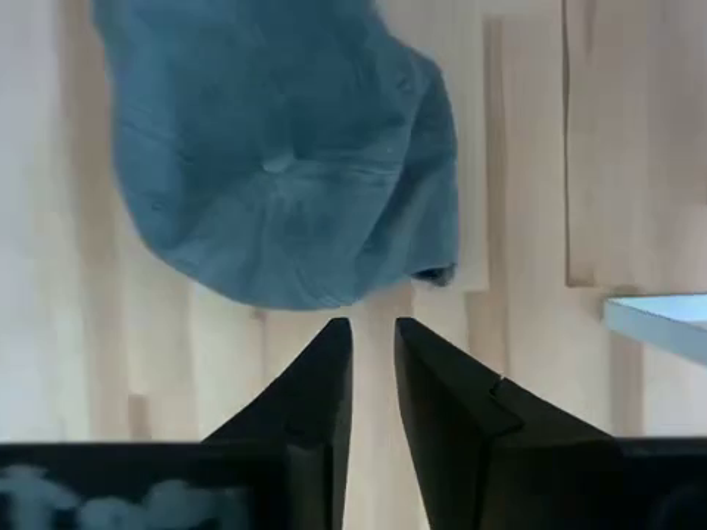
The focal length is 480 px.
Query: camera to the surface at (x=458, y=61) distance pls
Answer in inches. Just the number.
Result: 10.7
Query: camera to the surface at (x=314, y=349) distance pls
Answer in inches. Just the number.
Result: 3.5
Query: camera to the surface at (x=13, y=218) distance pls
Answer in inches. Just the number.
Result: 11.4
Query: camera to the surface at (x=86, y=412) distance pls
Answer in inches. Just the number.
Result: 11.8
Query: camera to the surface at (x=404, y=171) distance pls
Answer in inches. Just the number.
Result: 9.1
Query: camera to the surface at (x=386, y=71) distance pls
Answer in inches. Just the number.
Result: 7.8
